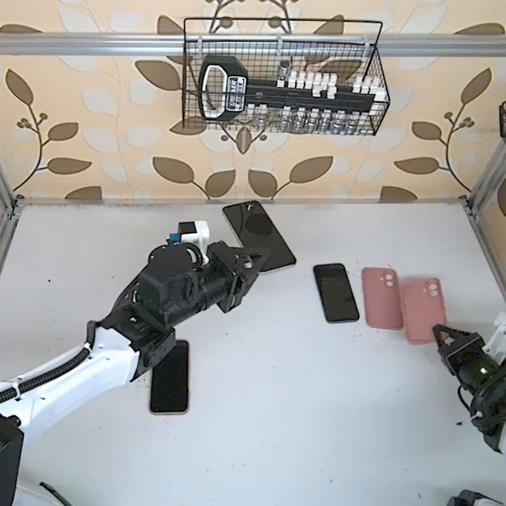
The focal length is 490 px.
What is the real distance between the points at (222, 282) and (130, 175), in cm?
59.8
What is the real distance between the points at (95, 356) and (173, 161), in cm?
70.0
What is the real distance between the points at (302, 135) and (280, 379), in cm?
55.7
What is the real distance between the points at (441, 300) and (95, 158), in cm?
81.3
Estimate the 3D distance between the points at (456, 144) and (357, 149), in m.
0.223
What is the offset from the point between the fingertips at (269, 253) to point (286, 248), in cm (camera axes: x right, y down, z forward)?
2.9, -0.7, 1.4
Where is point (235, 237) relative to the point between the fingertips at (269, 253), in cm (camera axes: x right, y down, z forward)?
-5.1, -2.5, 1.6
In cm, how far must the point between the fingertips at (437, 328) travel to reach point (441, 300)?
6.1
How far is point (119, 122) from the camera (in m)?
1.091
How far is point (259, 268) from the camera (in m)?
0.723
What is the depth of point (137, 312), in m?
0.659
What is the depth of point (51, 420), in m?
0.495
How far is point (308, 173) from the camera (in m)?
1.192
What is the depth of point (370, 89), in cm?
83.6
